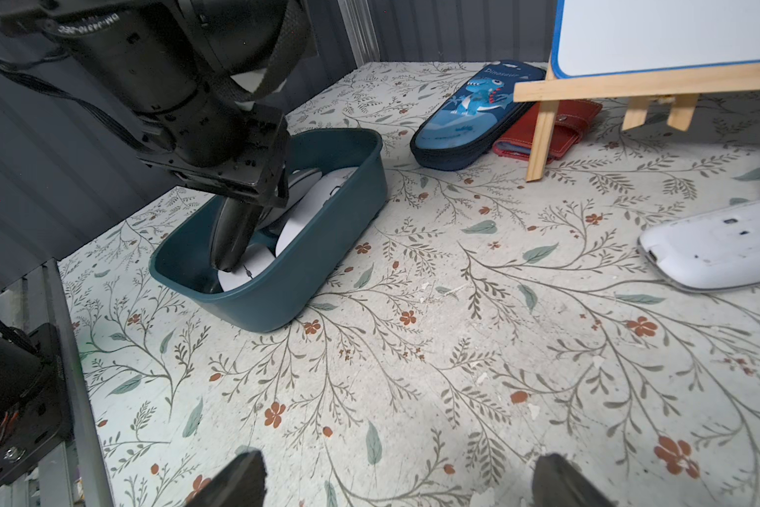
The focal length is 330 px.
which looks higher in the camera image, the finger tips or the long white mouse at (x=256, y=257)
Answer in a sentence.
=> The long white mouse at (x=256, y=257) is higher in the camera image.
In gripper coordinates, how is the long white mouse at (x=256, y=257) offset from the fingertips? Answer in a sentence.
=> Move 15.2 centimeters left, 4.4 centimeters down and 25.3 centimeters forward.
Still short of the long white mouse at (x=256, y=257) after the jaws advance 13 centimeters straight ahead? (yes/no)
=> yes
